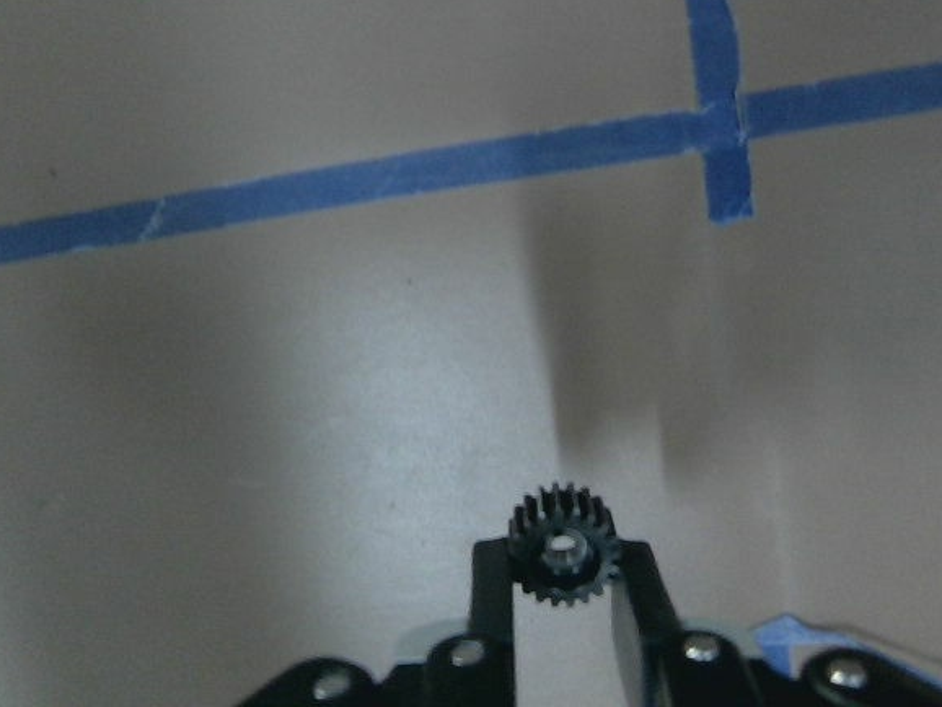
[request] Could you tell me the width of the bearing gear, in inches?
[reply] 0.8
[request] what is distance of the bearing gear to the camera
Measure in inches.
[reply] 6.1
